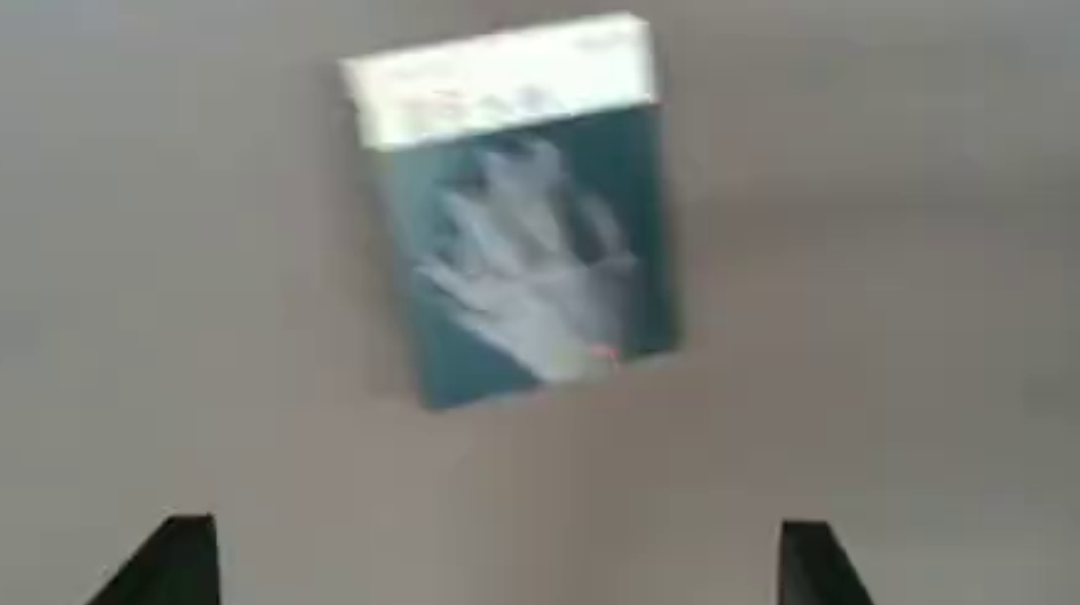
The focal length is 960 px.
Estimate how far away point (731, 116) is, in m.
0.579
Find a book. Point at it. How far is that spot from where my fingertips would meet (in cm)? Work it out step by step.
Where the fingertips would meet: pixel (504, 535), depth ≈ 15.6 cm
Book: pixel (510, 138), depth ≈ 54.4 cm
Ahead = object depth - fingertip depth = 54.4 - 15.6 = 38.8 cm
Right of the fingertips ≈ -1.7 cm
Down from the fingertips ≈ -10.0 cm
Total distance = √(ahead² + right² + down²) = √(38.8² + (-1.7)² + (-10.0)²) = 40.1 cm
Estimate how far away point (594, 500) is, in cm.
63.9
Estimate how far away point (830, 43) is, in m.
0.570
